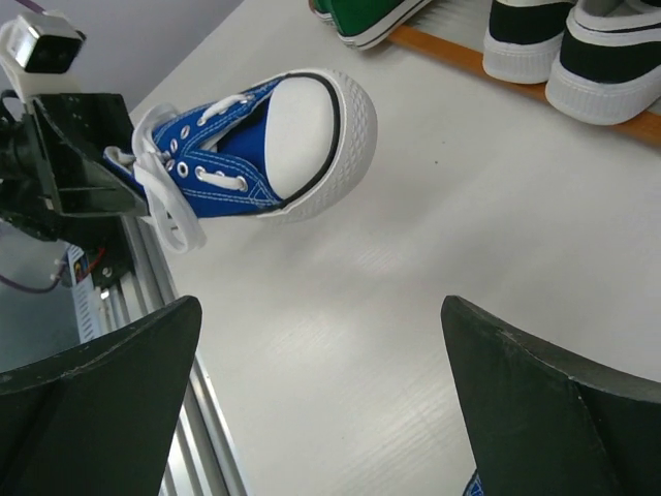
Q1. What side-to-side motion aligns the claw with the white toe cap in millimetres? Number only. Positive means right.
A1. -11

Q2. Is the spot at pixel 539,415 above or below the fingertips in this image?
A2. below

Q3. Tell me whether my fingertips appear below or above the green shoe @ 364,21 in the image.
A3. below

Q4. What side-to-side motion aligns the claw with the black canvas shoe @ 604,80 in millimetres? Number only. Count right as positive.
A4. 203

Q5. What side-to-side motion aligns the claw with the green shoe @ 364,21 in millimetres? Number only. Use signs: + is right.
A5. 44

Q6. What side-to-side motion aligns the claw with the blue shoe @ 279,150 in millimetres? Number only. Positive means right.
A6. -23

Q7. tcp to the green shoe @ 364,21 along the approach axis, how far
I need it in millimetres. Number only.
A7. 420

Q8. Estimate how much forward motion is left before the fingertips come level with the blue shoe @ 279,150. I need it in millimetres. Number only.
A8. 99

